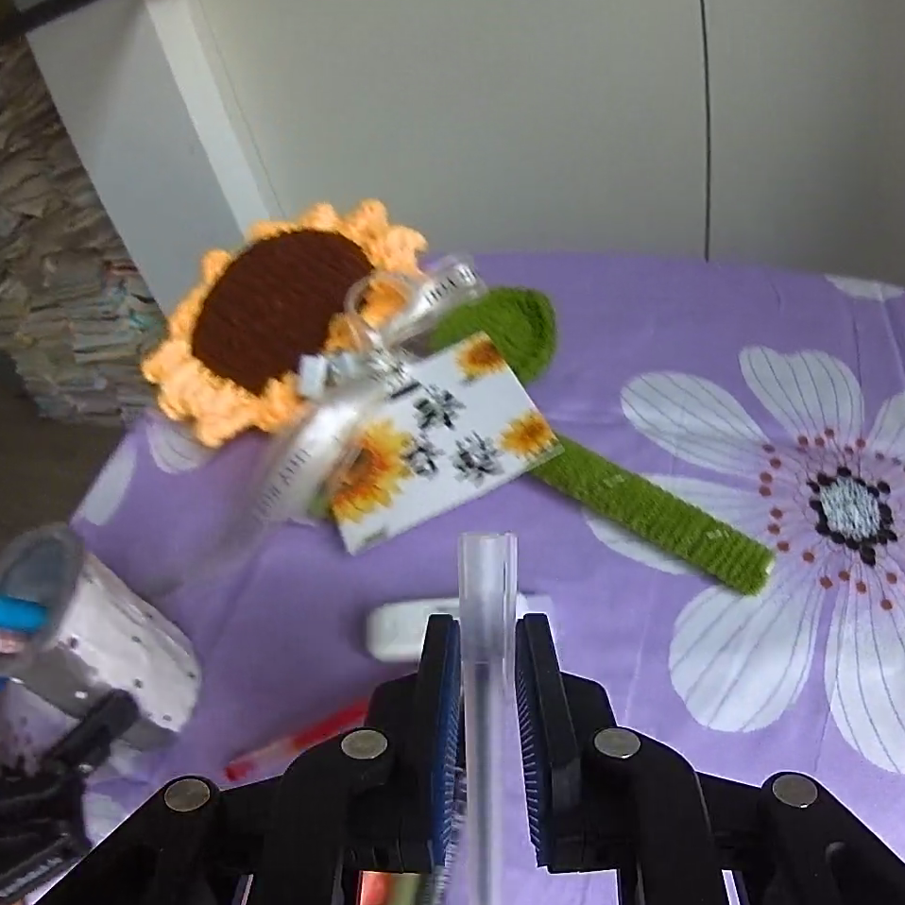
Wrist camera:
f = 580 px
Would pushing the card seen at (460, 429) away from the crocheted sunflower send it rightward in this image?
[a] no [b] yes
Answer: b
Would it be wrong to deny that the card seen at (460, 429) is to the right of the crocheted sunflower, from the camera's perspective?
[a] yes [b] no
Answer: a
